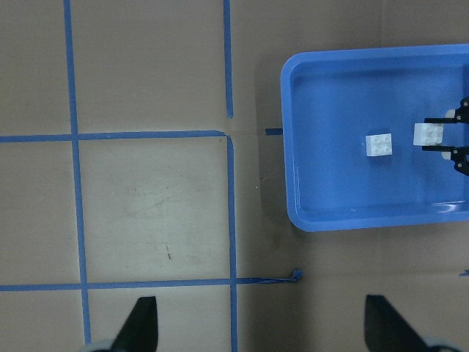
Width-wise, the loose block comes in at 3.8 centimeters.
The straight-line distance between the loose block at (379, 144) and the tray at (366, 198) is 8.8 centimeters.
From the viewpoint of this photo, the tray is 54.4 centimeters away.
